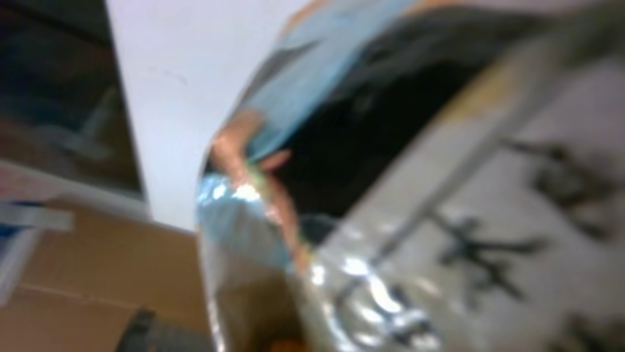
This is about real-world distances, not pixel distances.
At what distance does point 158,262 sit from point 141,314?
1.280ft

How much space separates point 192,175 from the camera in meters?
0.554

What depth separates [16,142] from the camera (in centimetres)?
79.8

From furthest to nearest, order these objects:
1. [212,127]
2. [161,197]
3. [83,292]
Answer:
[83,292], [161,197], [212,127]

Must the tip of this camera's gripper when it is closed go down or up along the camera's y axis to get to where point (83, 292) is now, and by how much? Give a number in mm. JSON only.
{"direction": "down", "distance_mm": 267}

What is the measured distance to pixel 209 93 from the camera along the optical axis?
33.8cm

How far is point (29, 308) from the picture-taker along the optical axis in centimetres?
75.0

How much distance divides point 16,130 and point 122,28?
0.777 meters

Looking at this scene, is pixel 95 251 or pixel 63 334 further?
pixel 95 251

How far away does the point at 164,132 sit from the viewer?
1.435ft

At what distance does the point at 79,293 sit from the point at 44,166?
340 millimetres

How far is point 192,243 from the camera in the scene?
37.46 inches

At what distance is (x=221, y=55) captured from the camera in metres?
0.286

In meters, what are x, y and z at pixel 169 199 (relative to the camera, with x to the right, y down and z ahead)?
(-0.320, 0.058, 0.720)

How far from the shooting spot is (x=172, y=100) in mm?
366

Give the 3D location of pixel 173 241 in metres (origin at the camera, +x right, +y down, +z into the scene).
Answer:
(-0.405, 0.197, 0.938)

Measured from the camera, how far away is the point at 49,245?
0.818 meters

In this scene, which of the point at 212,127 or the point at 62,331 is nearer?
the point at 212,127

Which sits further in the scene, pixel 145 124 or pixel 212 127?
pixel 145 124

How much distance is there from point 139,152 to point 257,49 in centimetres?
34.9

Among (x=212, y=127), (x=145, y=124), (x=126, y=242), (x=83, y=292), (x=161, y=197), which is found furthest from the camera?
(x=126, y=242)

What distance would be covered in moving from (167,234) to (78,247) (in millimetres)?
221

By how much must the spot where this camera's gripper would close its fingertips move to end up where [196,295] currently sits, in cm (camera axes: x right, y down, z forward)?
(-32.1, 30.9, 80.2)

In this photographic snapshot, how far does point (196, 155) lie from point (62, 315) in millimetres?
639

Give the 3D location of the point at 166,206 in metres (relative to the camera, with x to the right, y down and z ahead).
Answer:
(-0.351, 0.079, 0.775)

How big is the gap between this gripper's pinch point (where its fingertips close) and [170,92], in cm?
32.8
